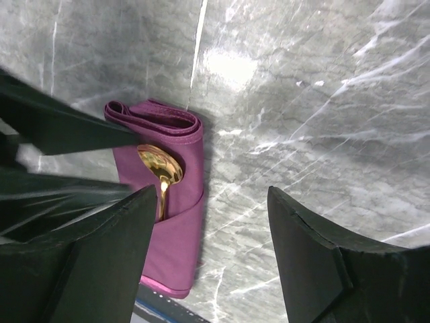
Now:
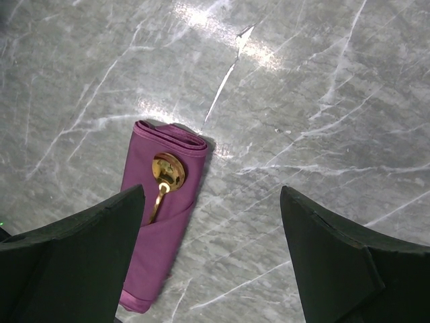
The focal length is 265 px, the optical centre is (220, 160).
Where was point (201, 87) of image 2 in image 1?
[172, 36]
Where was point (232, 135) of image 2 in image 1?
[233, 101]
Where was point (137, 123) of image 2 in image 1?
[107, 108]
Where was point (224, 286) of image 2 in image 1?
[263, 275]
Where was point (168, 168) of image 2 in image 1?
[159, 161]
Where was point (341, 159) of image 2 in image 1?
[420, 115]
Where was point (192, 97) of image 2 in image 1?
[164, 56]
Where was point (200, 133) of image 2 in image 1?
[189, 105]
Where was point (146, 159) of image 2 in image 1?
[133, 151]
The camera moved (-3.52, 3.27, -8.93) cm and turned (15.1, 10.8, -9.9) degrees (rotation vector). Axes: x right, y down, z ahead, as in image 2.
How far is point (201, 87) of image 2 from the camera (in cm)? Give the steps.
Match in image 1: (172, 36)
Lens distortion: small
Without the rotation = (172, 36) rotated by (-15.1, -10.8, 9.9) degrees = (140, 100)
Parallax in x = 140 - 201 = -61 px
Pixels from centre = 140 - 220 = -80 px
Depth = (focal length * move right - pixels from centre * move ahead) / parallax = (265 * (-3.52) - (-80) * (-8.93)) / (-61) = (-932.8 - 714.4) / (-61) = -1647.2 / (-61) = 27.0 cm
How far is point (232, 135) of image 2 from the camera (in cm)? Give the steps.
Match in image 1: (233, 101)
Lens distortion: small
Without the rotation = (233, 101) rotated by (-15.1, -10.8, 9.9) degrees = (187, 170)
Parallax in x = 187 - 232 = -45 px
Pixels from centre = 187 - 220 = -33 px
Depth = (focal length * move right - pixels from centre * move ahead) / parallax = (265 * (-3.52) - (-33) * (-8.93)) / (-45) = (-932.8 - 294.69) / (-45) = -1227.49 / (-45) = 27.3 cm
